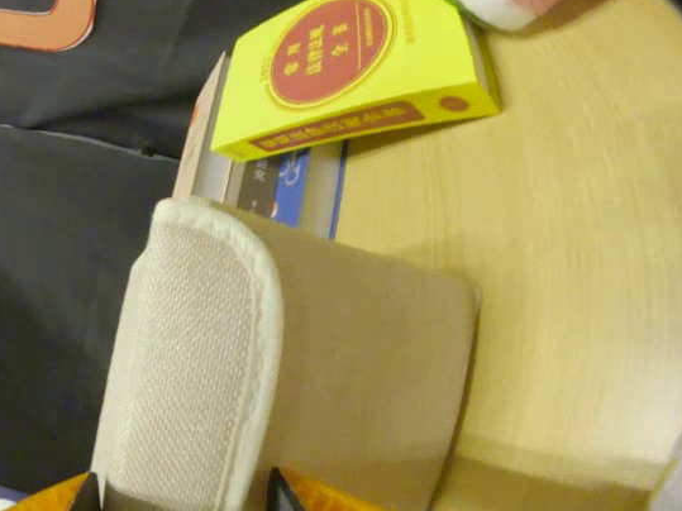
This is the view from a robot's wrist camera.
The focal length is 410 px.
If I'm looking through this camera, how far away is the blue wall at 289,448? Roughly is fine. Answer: I don't see a blue wall.
Please tell me the depth of the surface at 419,213 as seen from the camera. Roughly is fine. Answer: about 11 inches
